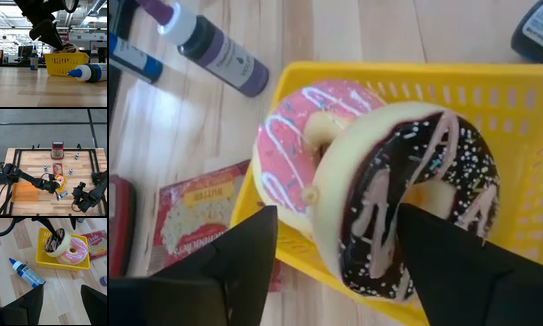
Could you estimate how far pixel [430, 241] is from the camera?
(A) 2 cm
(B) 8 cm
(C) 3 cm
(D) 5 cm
(B)
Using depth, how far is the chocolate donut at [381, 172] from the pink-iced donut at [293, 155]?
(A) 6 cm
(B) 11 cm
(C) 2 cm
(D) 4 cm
(A)
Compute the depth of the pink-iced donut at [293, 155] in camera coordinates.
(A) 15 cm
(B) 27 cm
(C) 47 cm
(A)
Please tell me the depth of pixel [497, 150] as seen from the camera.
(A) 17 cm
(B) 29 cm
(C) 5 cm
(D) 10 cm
(A)
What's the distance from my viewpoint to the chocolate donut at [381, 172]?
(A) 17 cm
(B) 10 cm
(B)
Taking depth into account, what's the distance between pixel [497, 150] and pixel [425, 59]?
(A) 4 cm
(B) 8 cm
(B)
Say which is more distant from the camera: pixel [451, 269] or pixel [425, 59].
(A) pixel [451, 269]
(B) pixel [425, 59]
(B)
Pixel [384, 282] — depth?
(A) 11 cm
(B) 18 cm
(A)
